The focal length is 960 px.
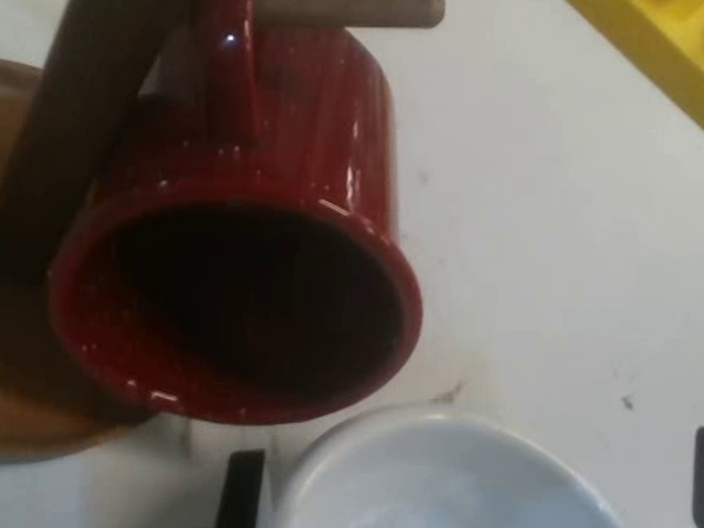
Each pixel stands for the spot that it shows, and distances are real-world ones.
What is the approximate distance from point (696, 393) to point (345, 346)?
0.253 m

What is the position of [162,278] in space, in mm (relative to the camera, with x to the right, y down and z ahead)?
(-60, 5, 303)

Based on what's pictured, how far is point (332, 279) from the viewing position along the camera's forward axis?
0.304 meters

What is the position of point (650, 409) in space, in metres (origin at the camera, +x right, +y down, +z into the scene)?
(0.137, 0.067, 0.451)

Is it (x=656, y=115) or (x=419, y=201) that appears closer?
(x=419, y=201)

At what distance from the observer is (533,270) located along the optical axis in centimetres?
46.3

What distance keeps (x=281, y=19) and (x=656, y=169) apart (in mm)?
377

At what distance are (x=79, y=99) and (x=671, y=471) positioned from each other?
12.31 inches

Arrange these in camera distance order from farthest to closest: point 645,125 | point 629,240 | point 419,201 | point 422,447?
point 645,125 → point 629,240 → point 419,201 → point 422,447

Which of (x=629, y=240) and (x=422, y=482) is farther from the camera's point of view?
(x=629, y=240)

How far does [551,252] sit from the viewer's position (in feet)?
1.562

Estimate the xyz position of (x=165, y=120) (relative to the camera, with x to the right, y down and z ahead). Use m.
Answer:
(-0.048, -0.037, 0.249)

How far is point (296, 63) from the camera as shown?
0.263 meters

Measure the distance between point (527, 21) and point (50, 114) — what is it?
1.264 ft

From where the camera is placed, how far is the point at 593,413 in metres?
0.430

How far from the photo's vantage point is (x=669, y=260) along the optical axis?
521 mm

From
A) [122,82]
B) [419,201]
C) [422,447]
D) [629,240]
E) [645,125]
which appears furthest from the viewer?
[645,125]

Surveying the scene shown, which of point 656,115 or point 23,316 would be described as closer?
point 23,316

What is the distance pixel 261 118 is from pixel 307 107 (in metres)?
0.016

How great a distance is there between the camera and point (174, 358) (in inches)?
11.38

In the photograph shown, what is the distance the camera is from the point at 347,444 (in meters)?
0.277

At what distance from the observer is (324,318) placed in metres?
0.300

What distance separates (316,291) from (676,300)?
26.5 centimetres
